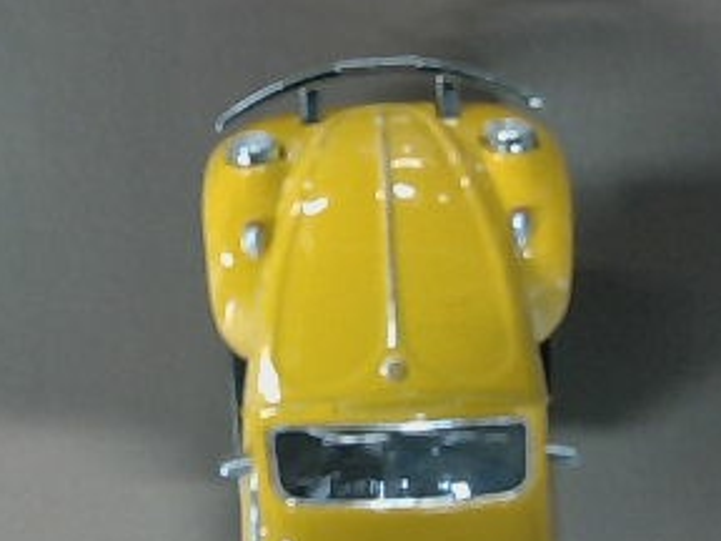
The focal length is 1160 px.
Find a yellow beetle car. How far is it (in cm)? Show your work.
Location: (386, 239)
Edges: (241, 455), (547, 455)
Apparent size = 547 − 241 = 306 px
Real size ≈ 3.7 cm
Distance from the camera = focal length × real size ÷ apparent size = 1160 × 3.7 ÷ 306 = 14.0 cm
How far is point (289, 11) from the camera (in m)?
0.19
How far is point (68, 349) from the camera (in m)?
0.20
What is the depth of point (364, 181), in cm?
14.4
